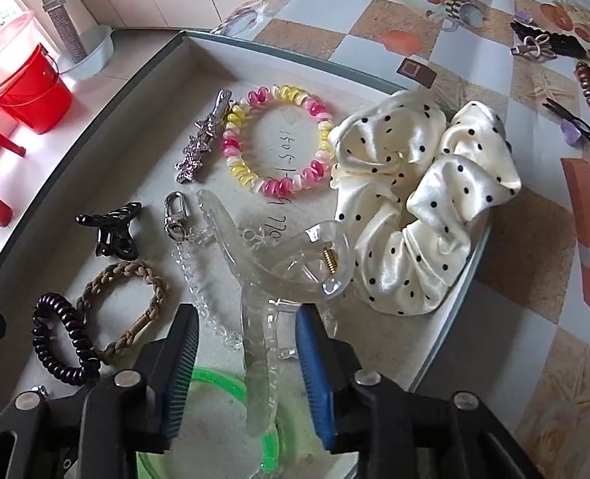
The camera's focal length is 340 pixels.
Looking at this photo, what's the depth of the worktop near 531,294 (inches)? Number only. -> 5.6
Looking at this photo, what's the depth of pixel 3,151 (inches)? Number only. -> 45.0
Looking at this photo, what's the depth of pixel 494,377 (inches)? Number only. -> 5.2
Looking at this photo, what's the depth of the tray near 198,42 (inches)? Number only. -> 7.5
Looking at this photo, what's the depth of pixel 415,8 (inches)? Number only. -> 8.9
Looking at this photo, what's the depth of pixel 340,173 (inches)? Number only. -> 5.7
